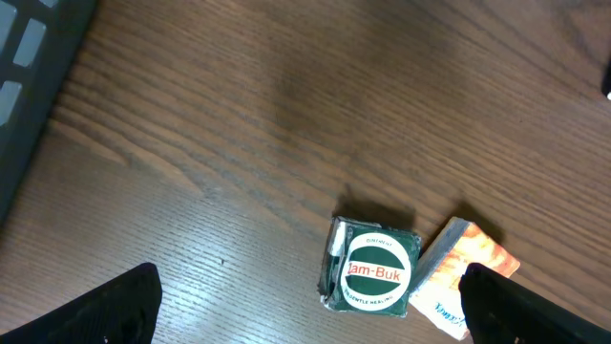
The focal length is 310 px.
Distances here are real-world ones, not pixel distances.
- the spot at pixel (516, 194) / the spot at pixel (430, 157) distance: 81 mm
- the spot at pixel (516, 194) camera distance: 253 mm
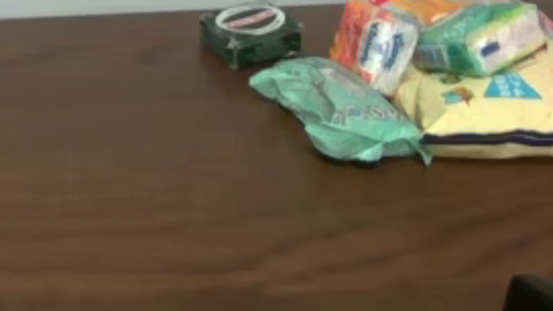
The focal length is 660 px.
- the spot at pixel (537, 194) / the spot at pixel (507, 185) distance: 16 mm
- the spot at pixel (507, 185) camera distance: 415 mm
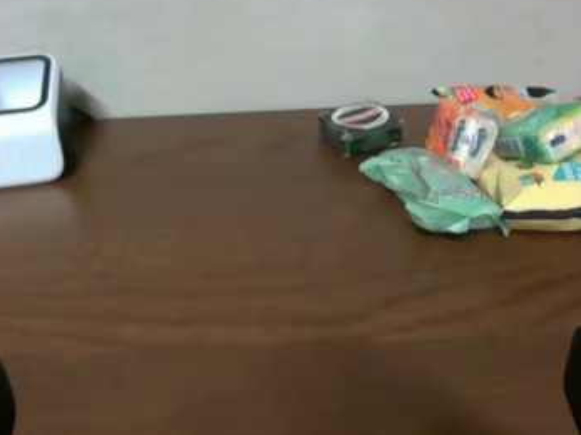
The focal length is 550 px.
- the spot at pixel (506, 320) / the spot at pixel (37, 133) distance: 385 mm
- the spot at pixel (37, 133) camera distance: 446 mm
